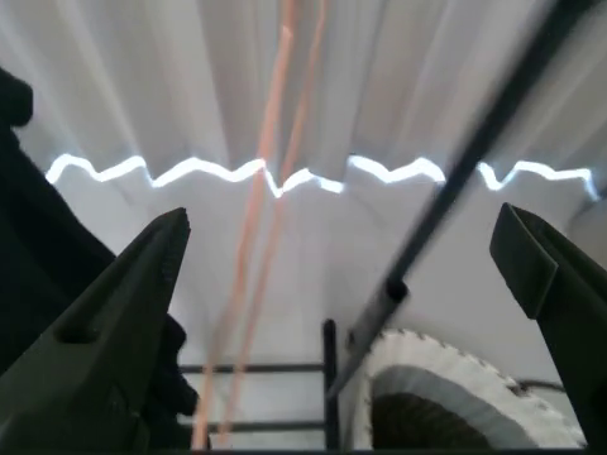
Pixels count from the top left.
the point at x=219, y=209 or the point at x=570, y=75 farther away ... point at x=219, y=209
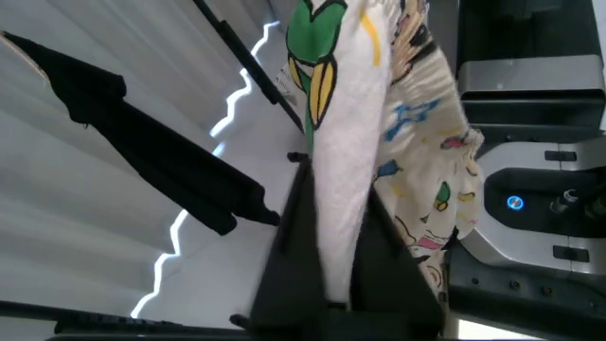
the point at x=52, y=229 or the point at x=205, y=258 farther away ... point at x=205, y=258
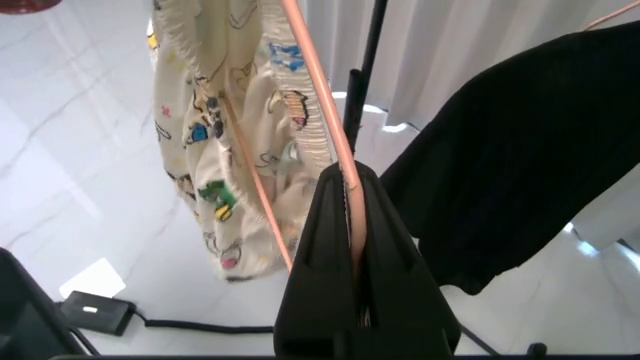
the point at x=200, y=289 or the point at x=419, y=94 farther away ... point at x=419, y=94
